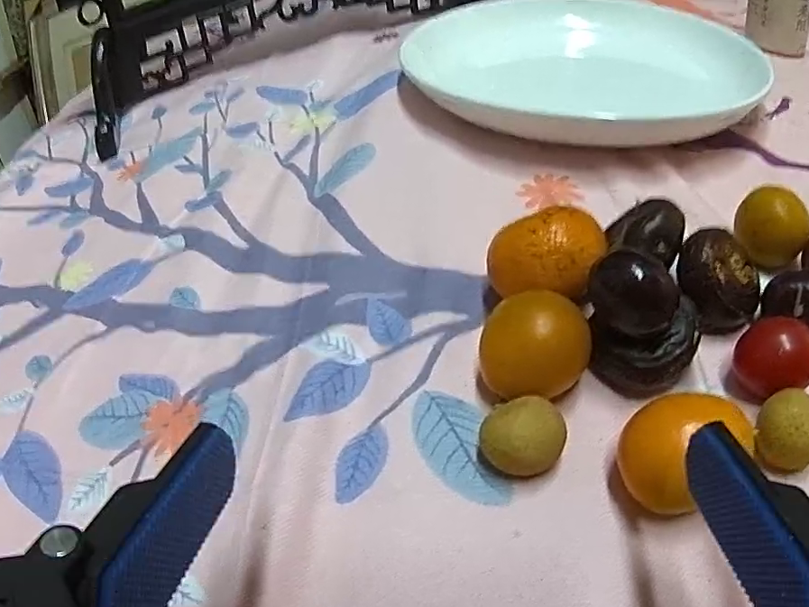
Operator: Which side of the small tan fruit at pixel (525, 434) would I tap, right or left as seen in the image, to move it closer to the smooth orange fruit at pixel (655, 437)?
Robot: left
Operator: After a quarter turn clockwise, is the small tan fruit at pixel (525, 434) above or below the smooth orange fruit at pixel (655, 437)?
Robot: above
